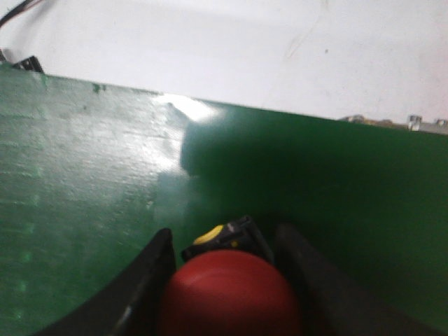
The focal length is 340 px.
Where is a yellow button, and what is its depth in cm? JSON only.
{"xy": [213, 232], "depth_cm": 13.0}
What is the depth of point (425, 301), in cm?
18.0
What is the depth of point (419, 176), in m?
0.18
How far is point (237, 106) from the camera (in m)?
0.18
